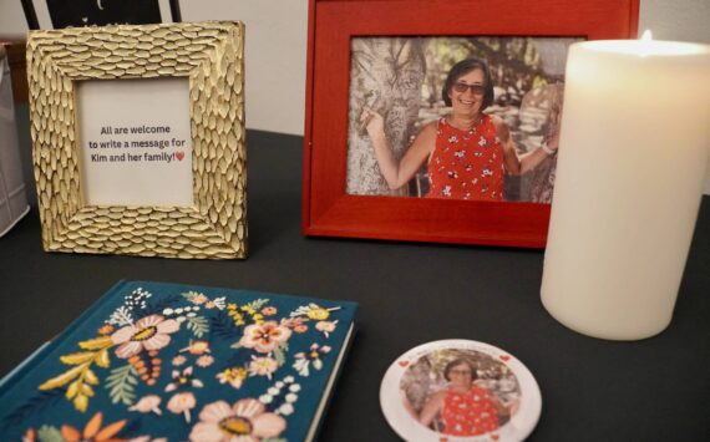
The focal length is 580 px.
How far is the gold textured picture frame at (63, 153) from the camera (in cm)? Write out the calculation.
Endpoints: (136, 25), (136, 255)
Actual span ≈ 21.5 cm
Span in pixels = 255 - 25 = 230 px
Distance = focal length · actual span / span in pixels = 580 · 21.5 / 230 = 54.2 cm
